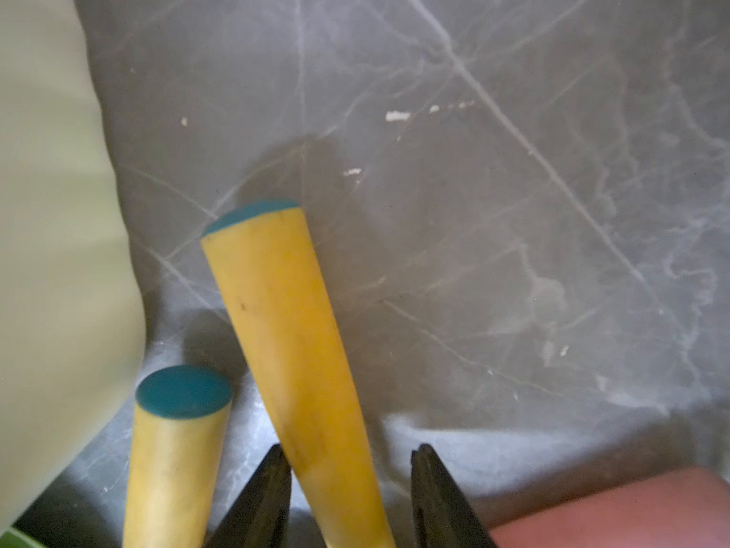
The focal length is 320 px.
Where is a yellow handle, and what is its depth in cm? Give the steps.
Location: (270, 337)
Edges: (264, 401), (351, 375)
Apparent span = sqrt((351 - 264)^2 + (401 - 375)^2) = 91 px
Real span: about 2.2 cm
Distance from the camera = focal length * real span / apparent span = 320 * 2.2 / 91 = 7.7 cm
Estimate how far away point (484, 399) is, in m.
0.104
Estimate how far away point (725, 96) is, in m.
0.079
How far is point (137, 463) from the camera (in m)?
0.087
